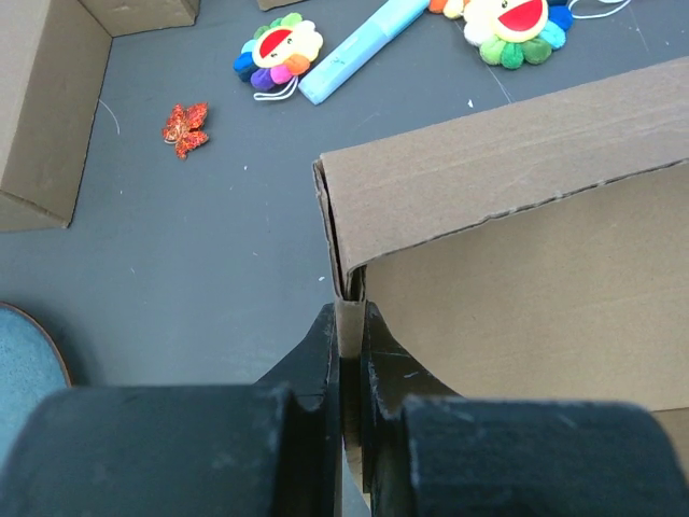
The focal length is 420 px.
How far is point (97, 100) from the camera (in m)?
0.359
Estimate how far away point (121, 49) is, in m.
0.376
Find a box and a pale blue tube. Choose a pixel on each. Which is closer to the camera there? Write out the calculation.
Box: pixel (512, 250), depth ≈ 17.3 cm
Pale blue tube: pixel (395, 15), depth ≈ 30.8 cm
Depths: 17.3 < 30.8
Closer: box
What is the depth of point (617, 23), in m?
0.288
